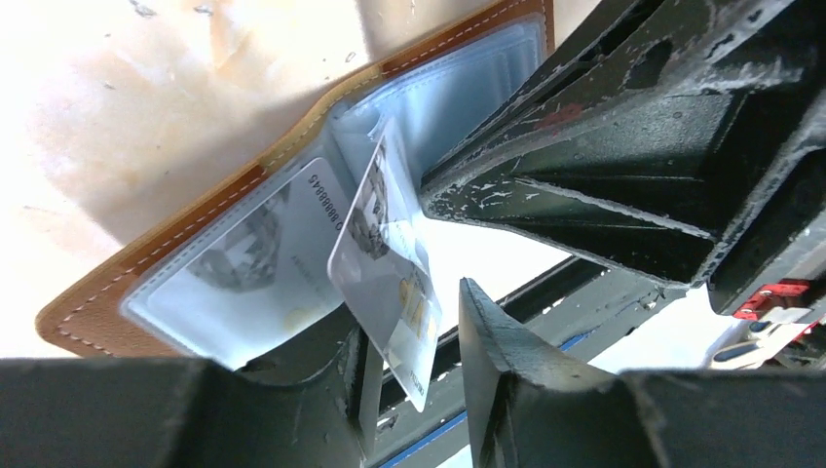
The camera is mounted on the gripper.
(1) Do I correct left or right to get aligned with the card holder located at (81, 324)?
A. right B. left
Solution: B
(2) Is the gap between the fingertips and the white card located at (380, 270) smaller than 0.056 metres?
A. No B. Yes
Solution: B
